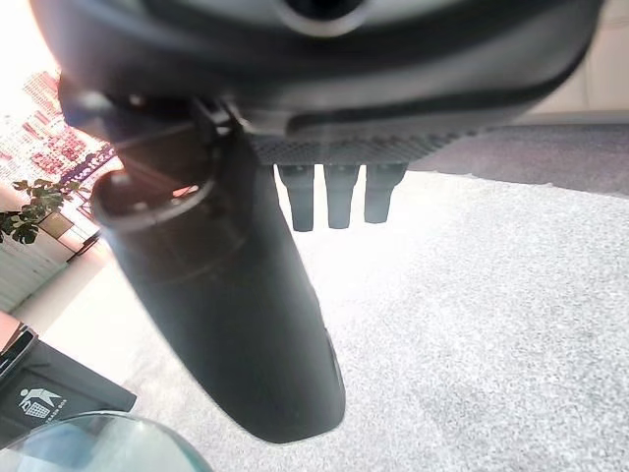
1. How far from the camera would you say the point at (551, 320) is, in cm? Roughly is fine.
approximately 40 centimeters
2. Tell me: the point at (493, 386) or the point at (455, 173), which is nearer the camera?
the point at (493, 386)
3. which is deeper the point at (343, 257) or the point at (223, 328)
the point at (343, 257)
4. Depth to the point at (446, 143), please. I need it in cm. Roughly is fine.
approximately 7 centimeters
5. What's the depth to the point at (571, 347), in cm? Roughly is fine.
approximately 37 centimeters
